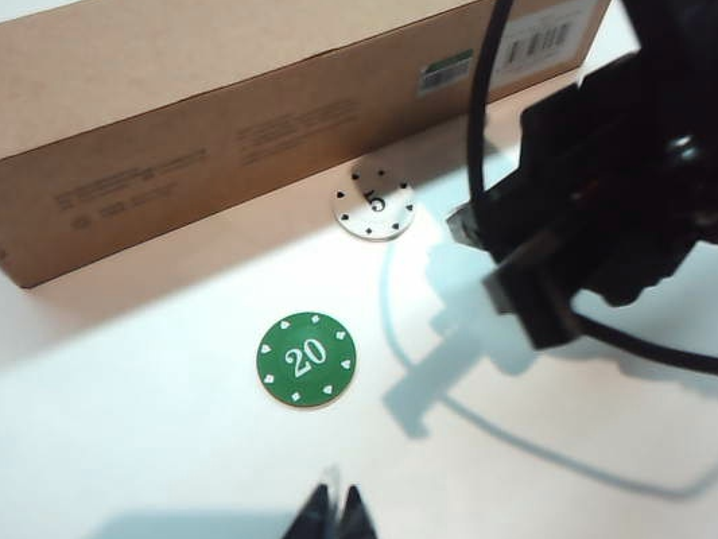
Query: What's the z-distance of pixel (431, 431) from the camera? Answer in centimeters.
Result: 23.0
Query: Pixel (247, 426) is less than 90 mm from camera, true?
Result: no
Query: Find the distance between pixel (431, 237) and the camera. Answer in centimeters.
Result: 27.0
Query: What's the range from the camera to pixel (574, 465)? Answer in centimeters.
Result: 22.6
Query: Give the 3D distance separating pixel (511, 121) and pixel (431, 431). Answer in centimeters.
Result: 16.3
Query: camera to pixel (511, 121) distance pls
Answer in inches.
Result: 12.0
